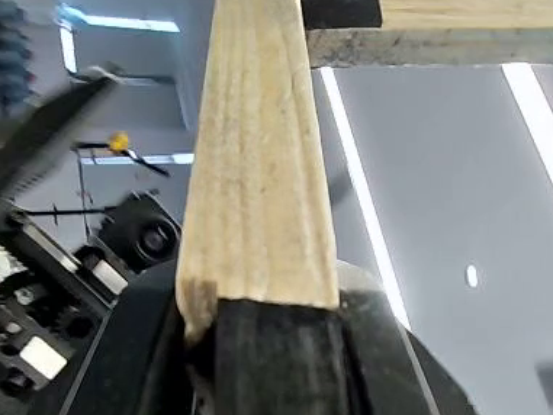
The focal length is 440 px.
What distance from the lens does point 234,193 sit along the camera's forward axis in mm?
73

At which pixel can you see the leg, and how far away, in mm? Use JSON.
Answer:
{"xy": [256, 93], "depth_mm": 91}

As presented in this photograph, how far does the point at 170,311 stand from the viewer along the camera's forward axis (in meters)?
0.066

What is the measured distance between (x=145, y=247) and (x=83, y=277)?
0.088 feet

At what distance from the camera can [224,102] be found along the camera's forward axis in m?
0.089

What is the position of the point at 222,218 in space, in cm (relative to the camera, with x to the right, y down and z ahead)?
(-0.9, 0.2, 6.9)

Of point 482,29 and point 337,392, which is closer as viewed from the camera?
point 337,392

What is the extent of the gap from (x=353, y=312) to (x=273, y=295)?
0.012m

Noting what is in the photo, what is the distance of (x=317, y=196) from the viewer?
7.5cm

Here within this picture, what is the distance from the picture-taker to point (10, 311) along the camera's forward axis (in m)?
0.161

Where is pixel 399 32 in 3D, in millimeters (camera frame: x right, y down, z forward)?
(34, -48, 127)

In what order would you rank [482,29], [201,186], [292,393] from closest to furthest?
[292,393] → [201,186] → [482,29]

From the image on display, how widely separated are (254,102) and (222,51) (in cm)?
1.9

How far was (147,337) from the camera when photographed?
6.1cm

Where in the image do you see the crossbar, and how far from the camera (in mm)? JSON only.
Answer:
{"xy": [485, 21], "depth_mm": 132}

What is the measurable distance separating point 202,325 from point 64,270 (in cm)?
12.1

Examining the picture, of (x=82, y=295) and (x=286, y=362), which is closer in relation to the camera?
(x=286, y=362)

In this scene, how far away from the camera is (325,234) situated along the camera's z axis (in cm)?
7.0

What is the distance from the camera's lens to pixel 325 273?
65 mm
